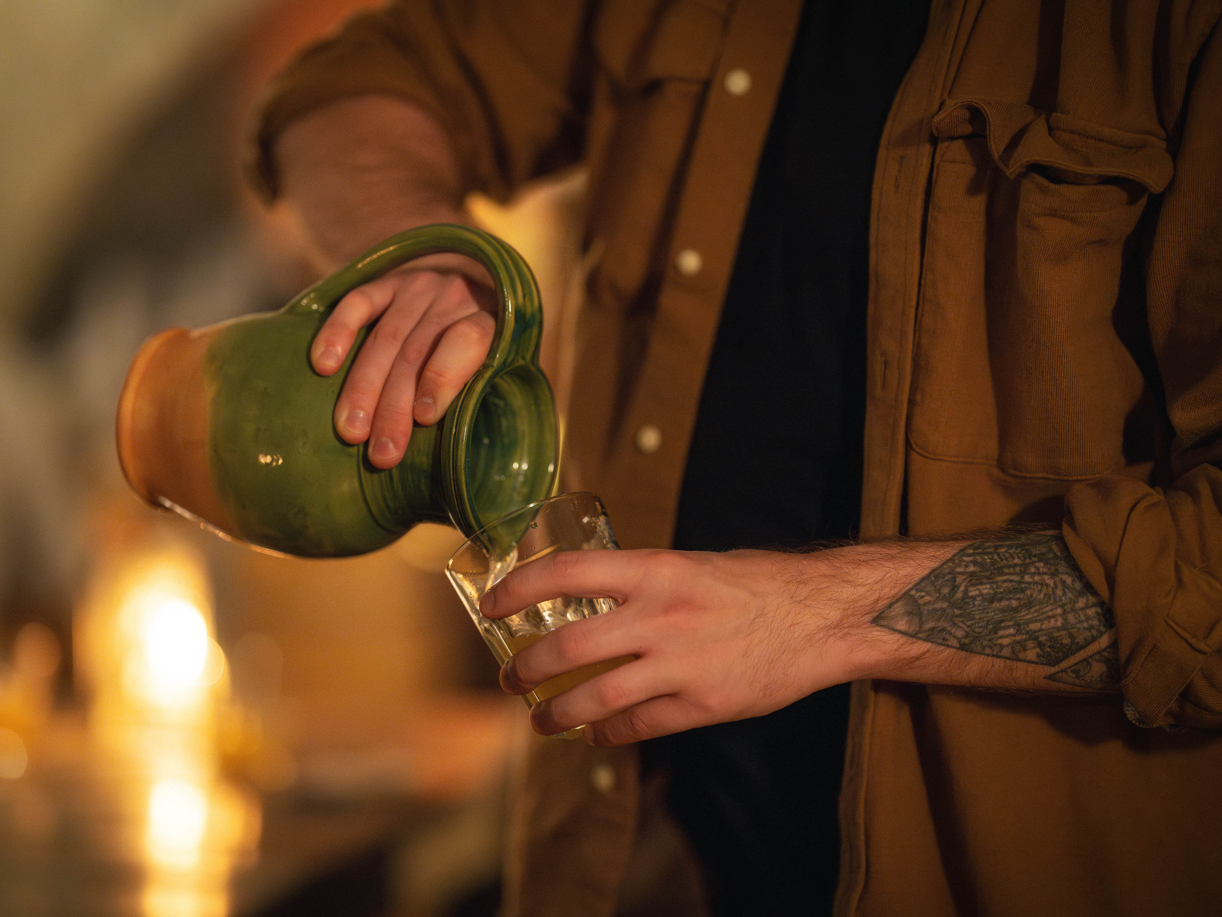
the spot at (768,219) vs the chest pocket at (1033,294) depth delta: 10.8 cm
the spot at (267,377) distance from lens: 56.4 cm
camera range to the spot at (243,486): 56.6 cm
depth to the spot at (998,337): 60.6 cm
the spot at (998,337)–the chest pocket at (1033,294) distance: 3.2 cm
